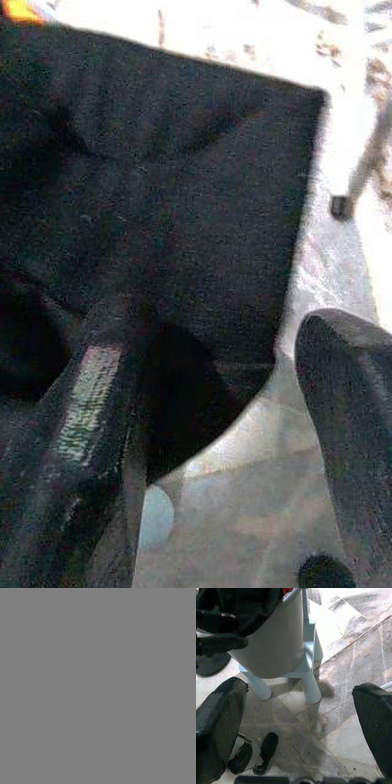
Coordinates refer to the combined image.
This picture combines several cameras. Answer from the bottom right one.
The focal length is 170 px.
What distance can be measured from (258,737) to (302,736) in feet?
0.70

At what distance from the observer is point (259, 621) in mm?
269

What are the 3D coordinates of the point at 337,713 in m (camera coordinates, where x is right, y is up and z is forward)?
(0.202, -0.128, 0.777)

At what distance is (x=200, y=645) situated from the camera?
19.1 cm

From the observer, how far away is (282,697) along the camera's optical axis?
33.68 inches

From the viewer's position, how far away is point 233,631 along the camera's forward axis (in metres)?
0.27

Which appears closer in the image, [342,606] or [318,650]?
[318,650]

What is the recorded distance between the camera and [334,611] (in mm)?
1023

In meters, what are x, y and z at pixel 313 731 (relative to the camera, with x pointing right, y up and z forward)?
(0.088, -0.208, 0.765)

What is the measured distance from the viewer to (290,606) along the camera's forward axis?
0.34 m

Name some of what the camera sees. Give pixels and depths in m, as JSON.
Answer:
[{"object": "chair legs", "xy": [308, 684], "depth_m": 0.674}]

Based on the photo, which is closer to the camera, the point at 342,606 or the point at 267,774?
the point at 267,774

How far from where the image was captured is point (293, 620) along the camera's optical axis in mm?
390

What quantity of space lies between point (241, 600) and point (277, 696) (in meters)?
0.61

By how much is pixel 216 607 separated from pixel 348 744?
68.9 centimetres

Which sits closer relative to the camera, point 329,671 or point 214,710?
point 214,710

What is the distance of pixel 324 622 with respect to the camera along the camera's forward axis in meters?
1.00

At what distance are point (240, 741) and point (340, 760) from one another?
1.501ft
